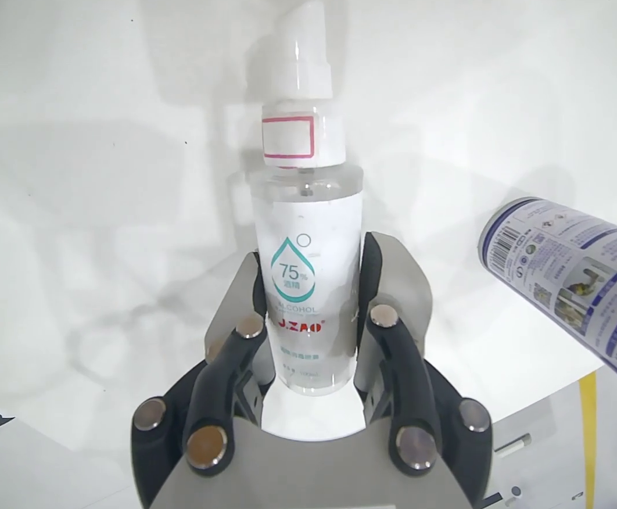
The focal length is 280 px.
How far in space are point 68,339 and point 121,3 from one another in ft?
0.505

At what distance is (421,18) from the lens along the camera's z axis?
0.298ft

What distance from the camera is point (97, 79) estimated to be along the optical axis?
9.6 centimetres

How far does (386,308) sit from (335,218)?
0.032 m

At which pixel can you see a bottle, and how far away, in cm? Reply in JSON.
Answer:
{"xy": [307, 262], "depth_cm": 9.3}

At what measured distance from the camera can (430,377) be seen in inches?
2.97

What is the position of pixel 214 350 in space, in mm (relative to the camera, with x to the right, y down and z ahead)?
(-28, 29, 86)

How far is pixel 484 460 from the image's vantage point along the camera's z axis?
60 mm

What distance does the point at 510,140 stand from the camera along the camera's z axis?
4.48 inches

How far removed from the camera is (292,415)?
19.1 cm

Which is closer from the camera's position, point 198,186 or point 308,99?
point 308,99

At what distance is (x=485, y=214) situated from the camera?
129mm

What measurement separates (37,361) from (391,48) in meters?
0.229

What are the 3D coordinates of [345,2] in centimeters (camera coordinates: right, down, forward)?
(1.2, -8.7, 8.8)

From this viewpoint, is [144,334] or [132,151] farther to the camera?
[144,334]

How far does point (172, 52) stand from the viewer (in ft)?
0.311

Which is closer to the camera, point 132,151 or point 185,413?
point 185,413

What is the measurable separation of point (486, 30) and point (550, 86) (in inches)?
1.56
